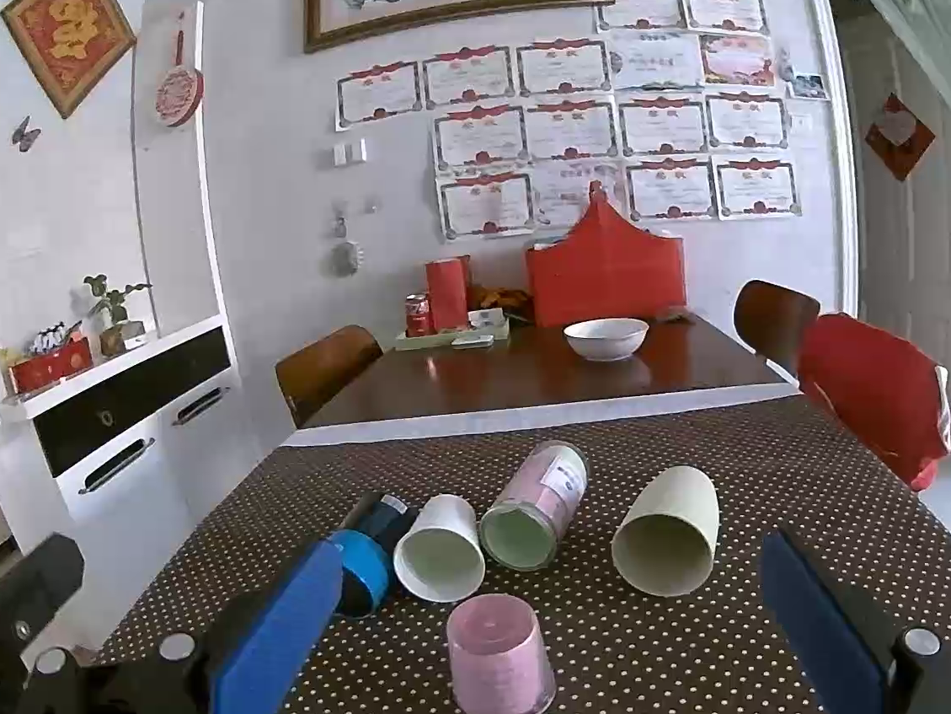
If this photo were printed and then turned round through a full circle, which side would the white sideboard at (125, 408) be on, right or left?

left

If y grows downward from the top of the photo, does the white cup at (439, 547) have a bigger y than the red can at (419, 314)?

yes

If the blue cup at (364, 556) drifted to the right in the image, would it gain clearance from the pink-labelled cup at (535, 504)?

no

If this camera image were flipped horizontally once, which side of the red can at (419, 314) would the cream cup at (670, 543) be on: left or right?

left

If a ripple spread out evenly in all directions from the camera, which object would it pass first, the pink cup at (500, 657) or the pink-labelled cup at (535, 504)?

the pink cup

